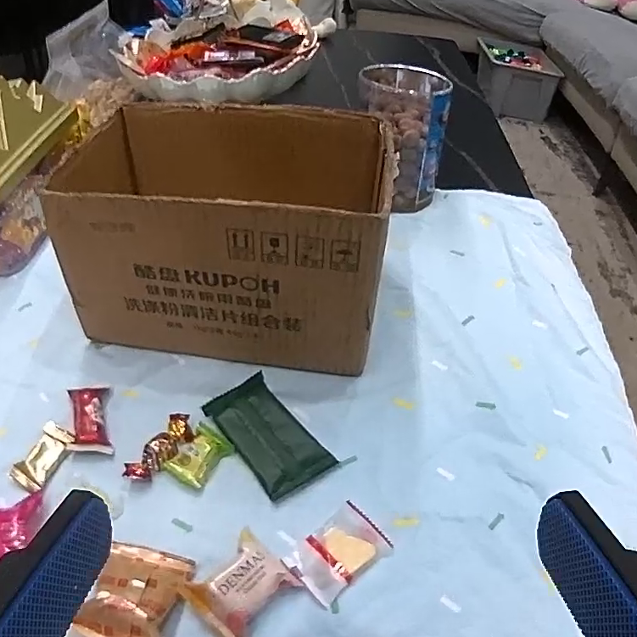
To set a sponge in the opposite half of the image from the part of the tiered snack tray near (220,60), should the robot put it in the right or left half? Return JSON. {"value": "right"}
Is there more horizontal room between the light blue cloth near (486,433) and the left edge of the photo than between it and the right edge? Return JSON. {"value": "yes"}
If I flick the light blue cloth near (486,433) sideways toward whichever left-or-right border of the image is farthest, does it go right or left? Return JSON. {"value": "left"}
